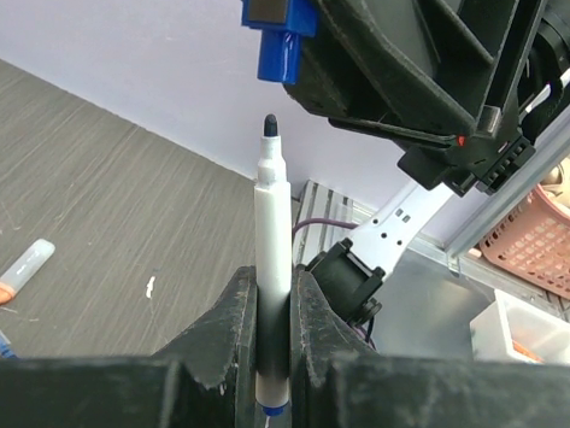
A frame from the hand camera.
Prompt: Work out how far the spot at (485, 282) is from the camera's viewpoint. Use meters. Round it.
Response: 0.86 m from the camera.

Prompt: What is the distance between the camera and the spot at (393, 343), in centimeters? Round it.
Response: 66 cm from the camera.

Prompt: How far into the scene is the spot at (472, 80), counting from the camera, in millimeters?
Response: 146 mm, roughly.

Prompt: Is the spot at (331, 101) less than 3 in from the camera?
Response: nope

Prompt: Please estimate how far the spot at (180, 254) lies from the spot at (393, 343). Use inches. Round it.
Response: About 13 in.

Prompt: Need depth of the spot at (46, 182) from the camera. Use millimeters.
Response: About 605 mm.

